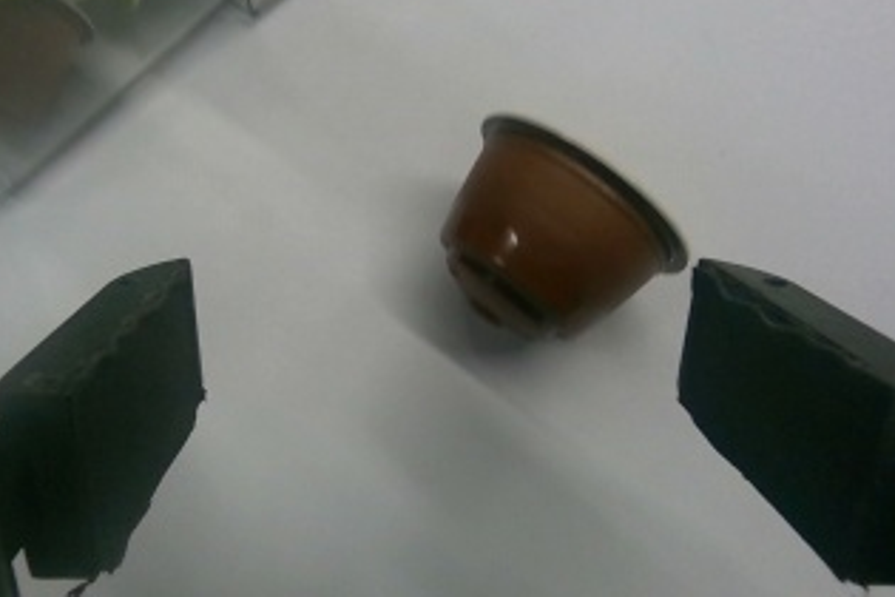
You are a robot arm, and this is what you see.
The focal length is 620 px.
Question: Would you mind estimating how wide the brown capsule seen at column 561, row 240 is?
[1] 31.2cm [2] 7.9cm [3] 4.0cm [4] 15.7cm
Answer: [3]

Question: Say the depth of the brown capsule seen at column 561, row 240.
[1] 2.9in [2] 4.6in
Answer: [2]

